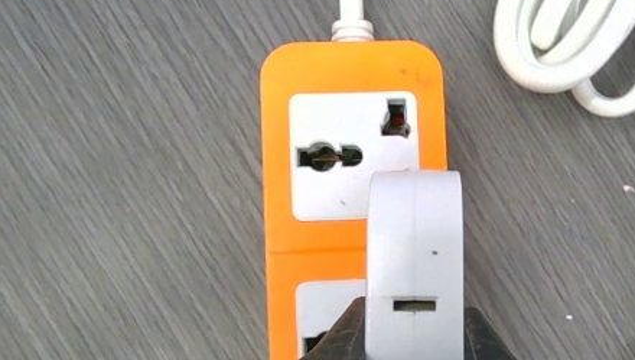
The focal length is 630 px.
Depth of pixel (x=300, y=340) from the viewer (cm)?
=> 15.9
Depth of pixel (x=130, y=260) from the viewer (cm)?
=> 20.1
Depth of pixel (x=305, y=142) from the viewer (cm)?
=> 16.8
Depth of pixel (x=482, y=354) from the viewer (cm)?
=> 10.3
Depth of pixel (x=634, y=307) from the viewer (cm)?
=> 18.1
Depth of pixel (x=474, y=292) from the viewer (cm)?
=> 18.8
